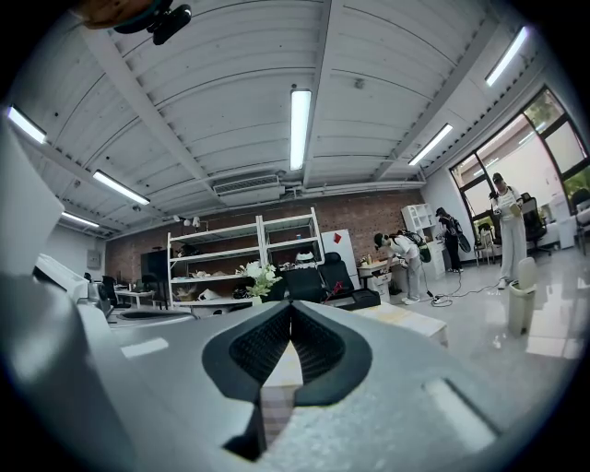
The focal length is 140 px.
- Tell me the distance from the viewpoint to the surface at [362, 125].
- 172 centimetres
- Tell me the distance from the viewpoint to the surface at [409, 195].
- 333 centimetres
- Tell me the distance from the viewpoint to the surface at [396, 169].
- 293 centimetres
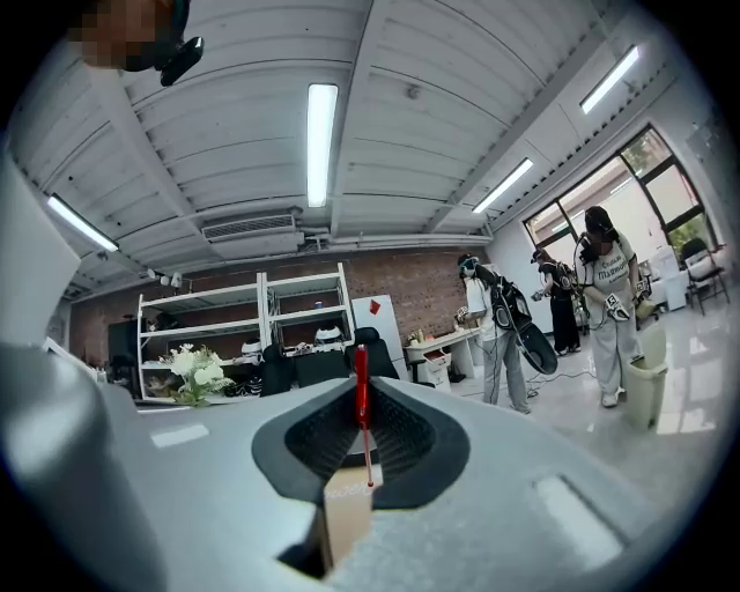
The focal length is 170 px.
- Tell me the distance from the viewpoint to the surface at [429, 193].
- 238 centimetres
- Tell me the distance from the viewpoint to the surface at [502, 174].
- 202 centimetres
- Tell me the distance from the viewpoint to the surface at [243, 311].
- 219 centimetres
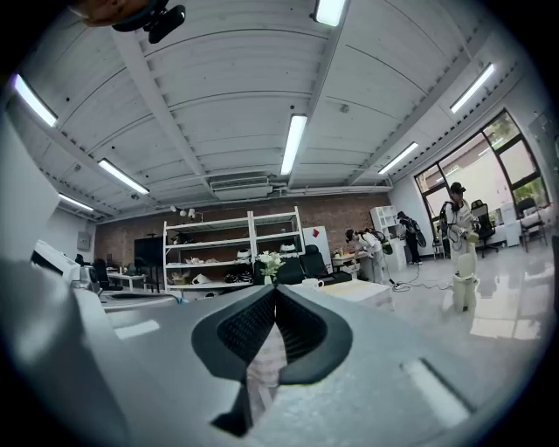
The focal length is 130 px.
- Tell me the distance from the viewpoint to the surface at [334, 236].
- 331 centimetres
- Tell me the distance from the viewpoint to the surface at [162, 188].
- 257 centimetres
- Tell me the distance from the viewpoint to the surface at [353, 271].
- 251 centimetres
